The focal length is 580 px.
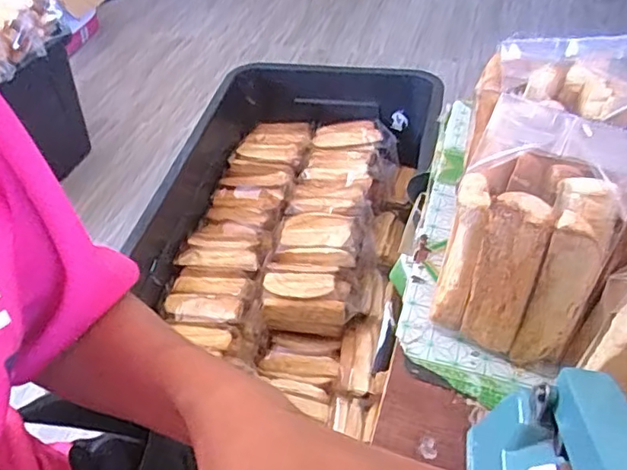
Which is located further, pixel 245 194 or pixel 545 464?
pixel 245 194

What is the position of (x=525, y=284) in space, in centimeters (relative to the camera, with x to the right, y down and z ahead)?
(14.8, 3.5, 40.3)

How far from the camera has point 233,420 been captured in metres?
0.189

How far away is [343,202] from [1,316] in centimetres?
94.6

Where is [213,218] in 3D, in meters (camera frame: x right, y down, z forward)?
(-0.204, -0.034, 1.183)

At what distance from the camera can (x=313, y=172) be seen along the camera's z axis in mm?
1259

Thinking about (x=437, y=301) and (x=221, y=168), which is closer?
(x=437, y=301)

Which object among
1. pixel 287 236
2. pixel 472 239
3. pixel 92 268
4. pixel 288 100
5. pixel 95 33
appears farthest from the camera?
pixel 95 33

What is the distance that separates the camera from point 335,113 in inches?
54.47

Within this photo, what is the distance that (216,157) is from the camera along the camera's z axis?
1334mm

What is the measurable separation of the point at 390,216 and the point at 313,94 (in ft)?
1.169

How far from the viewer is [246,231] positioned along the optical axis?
1.131m

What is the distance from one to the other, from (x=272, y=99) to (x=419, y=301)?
99.4cm

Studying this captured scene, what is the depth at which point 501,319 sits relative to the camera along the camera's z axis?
1.423 ft

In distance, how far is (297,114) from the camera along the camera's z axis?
1.406 meters

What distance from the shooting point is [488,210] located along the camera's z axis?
383 millimetres

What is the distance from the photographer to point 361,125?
4.454 ft

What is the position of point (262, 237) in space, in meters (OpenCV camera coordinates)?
(-0.097, 0.005, 1.109)

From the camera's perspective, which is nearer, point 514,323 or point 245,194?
point 514,323

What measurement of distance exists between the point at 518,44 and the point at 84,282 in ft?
1.187

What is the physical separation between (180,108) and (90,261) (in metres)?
1.837

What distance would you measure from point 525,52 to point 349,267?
0.668 m

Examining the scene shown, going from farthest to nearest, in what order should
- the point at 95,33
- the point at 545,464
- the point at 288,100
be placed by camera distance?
1. the point at 95,33
2. the point at 288,100
3. the point at 545,464
